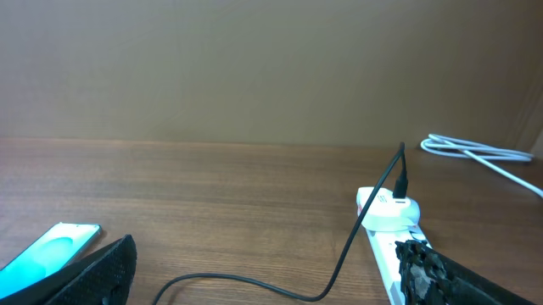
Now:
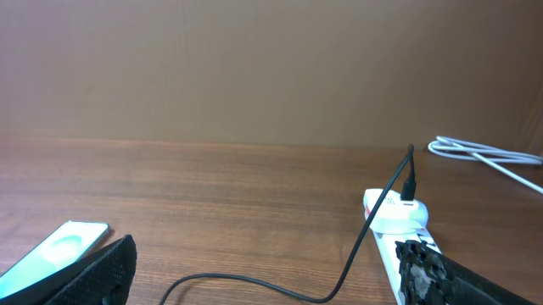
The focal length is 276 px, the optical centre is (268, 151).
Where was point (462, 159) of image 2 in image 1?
[454, 157]
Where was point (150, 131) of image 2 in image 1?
[143, 131]
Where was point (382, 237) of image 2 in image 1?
[374, 235]
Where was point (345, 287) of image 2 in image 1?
[338, 285]
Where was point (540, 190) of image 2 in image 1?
[529, 186]
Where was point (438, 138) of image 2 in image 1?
[430, 136]
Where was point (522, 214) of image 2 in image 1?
[512, 210]
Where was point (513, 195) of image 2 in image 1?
[504, 191]
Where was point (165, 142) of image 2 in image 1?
[159, 142]
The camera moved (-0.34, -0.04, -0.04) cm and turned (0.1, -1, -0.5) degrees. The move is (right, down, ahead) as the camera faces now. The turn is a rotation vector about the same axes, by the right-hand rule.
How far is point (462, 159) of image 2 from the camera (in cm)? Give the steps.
Same point in image 1: (454, 157)
Lens distortion: small
Without the rotation = (454, 157) rotated by (-0.1, 1, 0.5) degrees = (461, 159)
Disparity in x = 461 - 462 = -1 px, too small to triangulate
Depth by eye ≈ 58.2 cm
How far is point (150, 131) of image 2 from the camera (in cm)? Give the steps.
Same point in image 1: (143, 131)
Lens distortion: small
Without the rotation = (143, 131) rotated by (-0.1, 1, 0.5) degrees = (149, 131)
Disparity in x = 149 - 150 = -1 px, too small to triangulate
Depth by eye ≈ 66.4 cm
